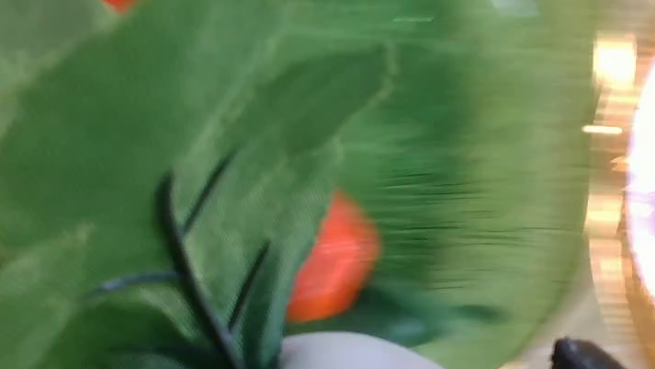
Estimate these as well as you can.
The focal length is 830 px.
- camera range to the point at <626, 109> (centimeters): 32
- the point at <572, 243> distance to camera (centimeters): 32
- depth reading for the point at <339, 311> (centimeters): 28
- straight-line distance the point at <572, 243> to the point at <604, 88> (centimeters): 6
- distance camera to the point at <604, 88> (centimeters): 32
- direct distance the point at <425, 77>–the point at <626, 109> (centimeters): 8
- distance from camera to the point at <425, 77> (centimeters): 30
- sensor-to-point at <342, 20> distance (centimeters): 29
